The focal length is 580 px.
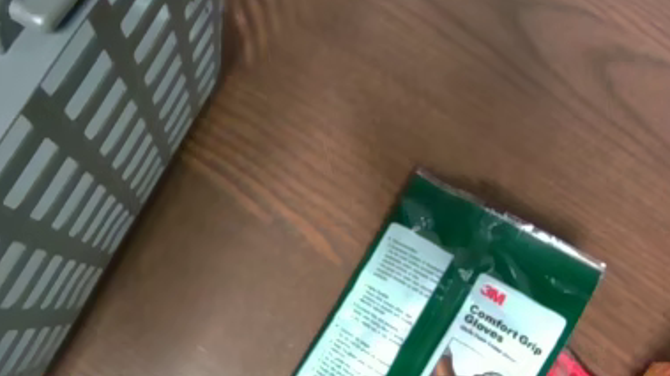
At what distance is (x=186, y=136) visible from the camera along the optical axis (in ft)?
1.366

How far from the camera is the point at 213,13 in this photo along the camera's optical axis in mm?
315

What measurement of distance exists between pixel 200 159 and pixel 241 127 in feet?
0.124

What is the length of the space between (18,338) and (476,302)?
0.848 feet

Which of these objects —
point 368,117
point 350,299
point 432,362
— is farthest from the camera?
point 368,117

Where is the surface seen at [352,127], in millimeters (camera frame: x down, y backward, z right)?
(-44, -430, 13)

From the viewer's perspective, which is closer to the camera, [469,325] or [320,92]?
[469,325]

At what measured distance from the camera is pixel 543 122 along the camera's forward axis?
44.6 cm

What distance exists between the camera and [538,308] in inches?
14.00

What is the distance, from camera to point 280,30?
1.457 ft

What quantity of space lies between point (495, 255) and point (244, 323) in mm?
174

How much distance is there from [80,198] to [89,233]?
0.045 meters

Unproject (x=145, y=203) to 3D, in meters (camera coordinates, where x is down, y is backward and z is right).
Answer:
(0.011, -0.398, -0.132)

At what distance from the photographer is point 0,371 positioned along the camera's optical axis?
274mm

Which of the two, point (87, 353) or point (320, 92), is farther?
point (320, 92)

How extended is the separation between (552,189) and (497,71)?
0.101 m

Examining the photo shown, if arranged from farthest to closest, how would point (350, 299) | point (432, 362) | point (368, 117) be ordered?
point (368, 117)
point (350, 299)
point (432, 362)

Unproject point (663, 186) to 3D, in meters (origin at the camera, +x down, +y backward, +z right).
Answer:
(-0.001, -0.442, 0.252)

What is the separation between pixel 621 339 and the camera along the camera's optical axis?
409 millimetres

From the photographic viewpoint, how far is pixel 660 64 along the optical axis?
469 mm

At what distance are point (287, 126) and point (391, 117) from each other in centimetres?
7.9

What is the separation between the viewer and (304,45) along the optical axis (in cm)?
44.3
